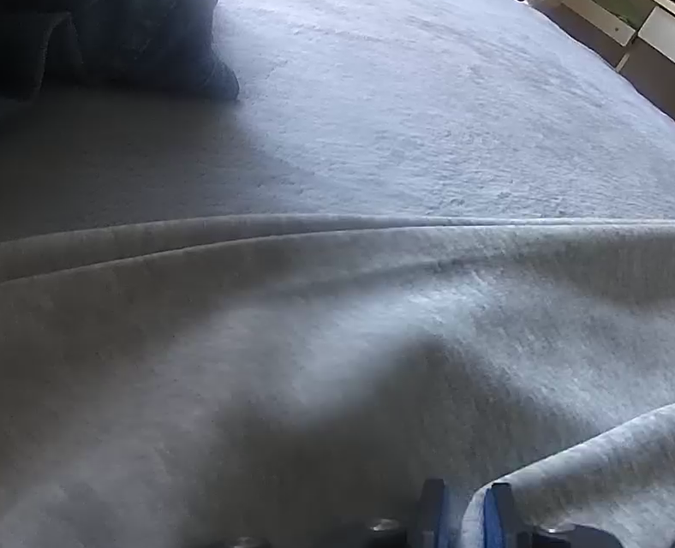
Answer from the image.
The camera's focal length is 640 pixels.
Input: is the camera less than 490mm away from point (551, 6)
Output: no
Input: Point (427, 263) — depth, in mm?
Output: 215
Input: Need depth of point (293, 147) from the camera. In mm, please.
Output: 279
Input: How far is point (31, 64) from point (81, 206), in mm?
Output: 64
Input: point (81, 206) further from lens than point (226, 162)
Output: no
